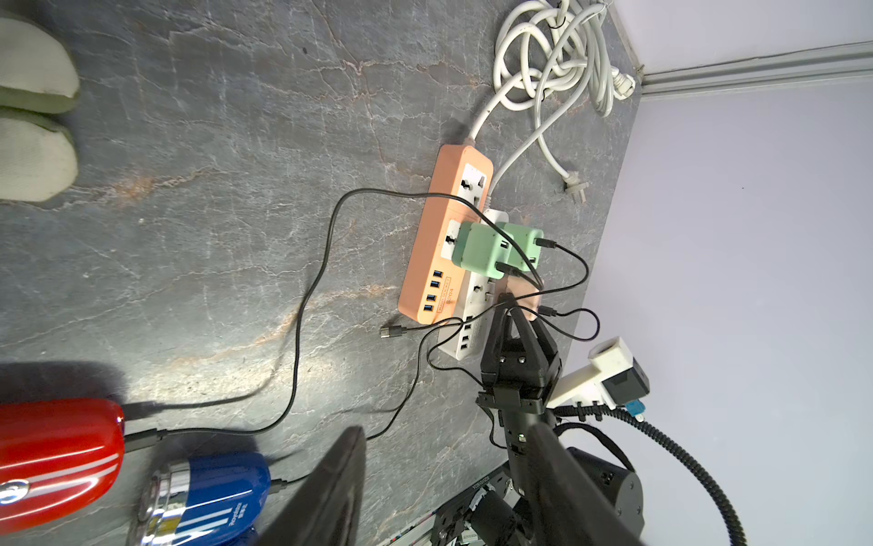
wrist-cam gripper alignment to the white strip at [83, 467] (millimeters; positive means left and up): (+173, -59)
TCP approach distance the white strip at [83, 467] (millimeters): 30
